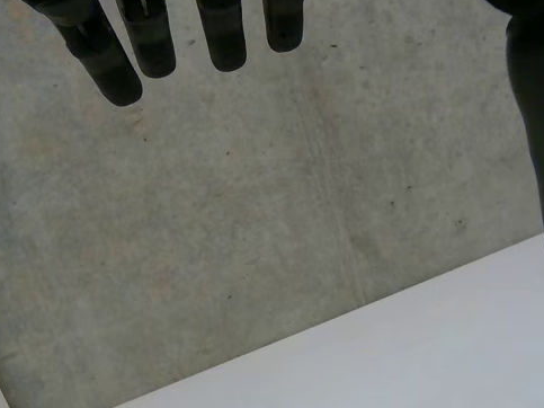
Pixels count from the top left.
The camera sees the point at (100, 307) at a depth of 68.5cm.
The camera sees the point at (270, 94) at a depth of 69.3cm.
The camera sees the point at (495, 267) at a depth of 72.3cm.
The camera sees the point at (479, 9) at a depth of 73.4cm.
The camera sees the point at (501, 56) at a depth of 75.0cm.
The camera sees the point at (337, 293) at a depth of 74.4cm.
